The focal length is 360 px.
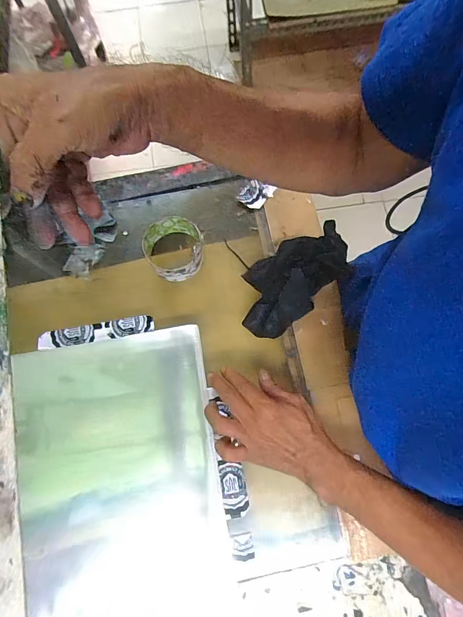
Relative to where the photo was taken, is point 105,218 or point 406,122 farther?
point 105,218

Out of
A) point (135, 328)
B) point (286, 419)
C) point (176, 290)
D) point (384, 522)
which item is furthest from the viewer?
point (176, 290)

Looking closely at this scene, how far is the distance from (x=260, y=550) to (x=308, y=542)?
0.058 meters

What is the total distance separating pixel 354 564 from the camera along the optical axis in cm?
43.0

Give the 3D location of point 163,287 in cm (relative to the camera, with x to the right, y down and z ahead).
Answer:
(-10.5, -3.3, 55.2)

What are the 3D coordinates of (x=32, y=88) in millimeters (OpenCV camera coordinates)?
(-115, -127, 208)

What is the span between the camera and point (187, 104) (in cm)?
24.9

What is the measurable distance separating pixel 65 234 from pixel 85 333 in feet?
0.830

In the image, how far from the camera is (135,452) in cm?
64.3

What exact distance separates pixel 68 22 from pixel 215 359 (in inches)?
49.16

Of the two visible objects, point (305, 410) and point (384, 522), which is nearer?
point (384, 522)

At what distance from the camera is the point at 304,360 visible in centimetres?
49.0

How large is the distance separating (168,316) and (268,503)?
28.9 centimetres

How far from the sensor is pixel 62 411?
603mm

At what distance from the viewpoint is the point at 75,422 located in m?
0.610

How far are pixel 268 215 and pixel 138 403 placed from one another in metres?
0.409

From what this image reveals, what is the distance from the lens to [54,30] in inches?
47.80

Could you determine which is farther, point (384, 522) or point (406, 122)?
point (384, 522)

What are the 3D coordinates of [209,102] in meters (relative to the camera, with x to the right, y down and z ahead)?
(-0.016, -0.147, 0.258)

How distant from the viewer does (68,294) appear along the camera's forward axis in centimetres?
54.9

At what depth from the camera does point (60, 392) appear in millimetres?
605

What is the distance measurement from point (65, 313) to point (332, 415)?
0.414 m

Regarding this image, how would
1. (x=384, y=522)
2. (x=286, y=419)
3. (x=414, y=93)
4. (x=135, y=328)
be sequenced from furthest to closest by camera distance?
(x=135, y=328)
(x=286, y=419)
(x=384, y=522)
(x=414, y=93)
